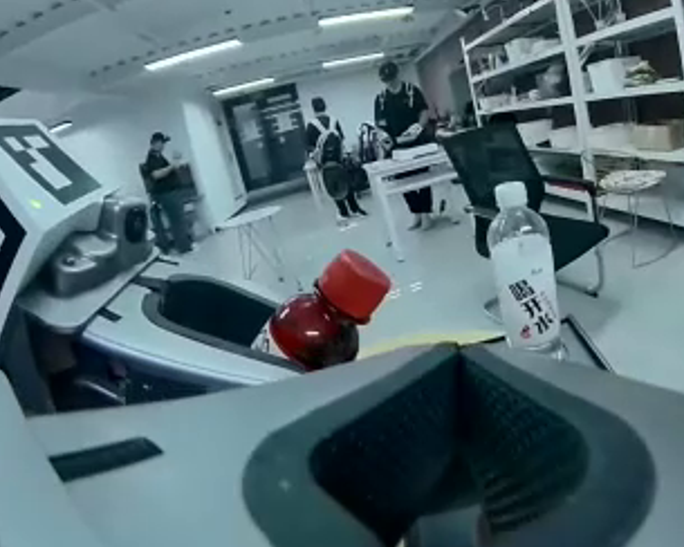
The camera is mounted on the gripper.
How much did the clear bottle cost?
I can't tell from the photo.
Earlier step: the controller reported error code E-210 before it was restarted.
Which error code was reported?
E-210
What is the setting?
It is an indoor workspace with a pale floor, ceiling lights and white shelves.
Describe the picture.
A wide-angle view shows a red-capped bottle and a clear bottle with a white cap near the camera, with people, white tables, a black chair and shelves behind them.
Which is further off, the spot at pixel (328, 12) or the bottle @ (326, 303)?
spot at pixel (328, 12)
